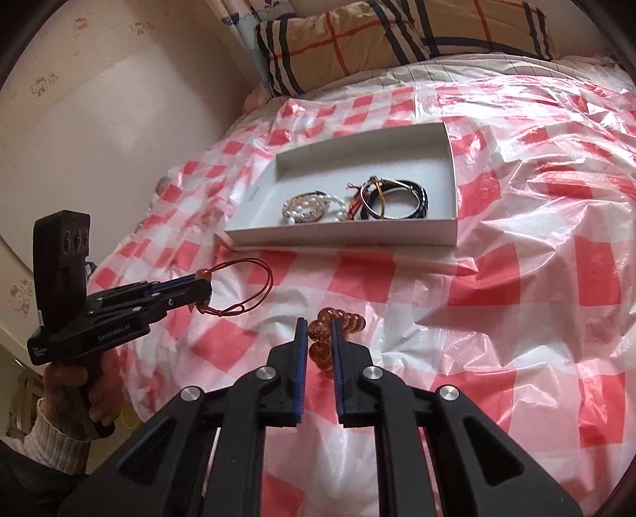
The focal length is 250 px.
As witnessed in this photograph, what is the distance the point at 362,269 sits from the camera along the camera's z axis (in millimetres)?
225

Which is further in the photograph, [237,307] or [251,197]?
[251,197]

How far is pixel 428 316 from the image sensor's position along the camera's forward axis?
171 mm

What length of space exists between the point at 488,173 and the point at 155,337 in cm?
46.7

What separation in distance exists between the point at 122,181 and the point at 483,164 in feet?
3.265

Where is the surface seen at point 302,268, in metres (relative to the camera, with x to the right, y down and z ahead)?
(-0.017, 0.001, 0.257)

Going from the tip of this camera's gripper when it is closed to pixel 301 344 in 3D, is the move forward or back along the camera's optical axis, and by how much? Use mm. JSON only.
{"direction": "back", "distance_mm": 31}

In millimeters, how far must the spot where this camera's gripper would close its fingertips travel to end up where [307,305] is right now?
95

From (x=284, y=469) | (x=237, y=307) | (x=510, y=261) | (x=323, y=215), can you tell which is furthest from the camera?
(x=323, y=215)

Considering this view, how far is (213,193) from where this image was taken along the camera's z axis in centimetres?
54.2

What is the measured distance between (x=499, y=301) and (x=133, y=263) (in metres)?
0.629

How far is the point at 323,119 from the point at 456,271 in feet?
1.821

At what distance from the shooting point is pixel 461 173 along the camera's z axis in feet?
0.765

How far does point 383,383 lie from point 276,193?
36.4cm

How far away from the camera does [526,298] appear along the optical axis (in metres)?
0.121

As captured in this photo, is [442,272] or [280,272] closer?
[442,272]

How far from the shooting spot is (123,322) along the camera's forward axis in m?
0.117

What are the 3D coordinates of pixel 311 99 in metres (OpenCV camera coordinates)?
(-0.027, -0.623, 0.756)

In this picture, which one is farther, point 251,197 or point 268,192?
point 268,192

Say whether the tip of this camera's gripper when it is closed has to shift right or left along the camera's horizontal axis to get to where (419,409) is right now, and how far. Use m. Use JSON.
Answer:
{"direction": "right", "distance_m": 0.031}

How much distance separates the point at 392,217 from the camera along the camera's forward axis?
24.7 centimetres

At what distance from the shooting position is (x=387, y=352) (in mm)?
166

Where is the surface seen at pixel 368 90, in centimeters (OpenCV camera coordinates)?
(14.3, -51.6, 56.8)

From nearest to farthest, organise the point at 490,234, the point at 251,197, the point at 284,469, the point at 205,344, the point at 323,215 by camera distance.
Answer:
the point at 284,469, the point at 490,234, the point at 205,344, the point at 323,215, the point at 251,197

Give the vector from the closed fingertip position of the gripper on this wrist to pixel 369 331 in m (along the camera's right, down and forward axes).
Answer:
(0.038, 0.014, 0.056)

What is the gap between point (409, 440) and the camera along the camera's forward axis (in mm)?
46

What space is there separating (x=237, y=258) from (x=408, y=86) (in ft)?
1.977
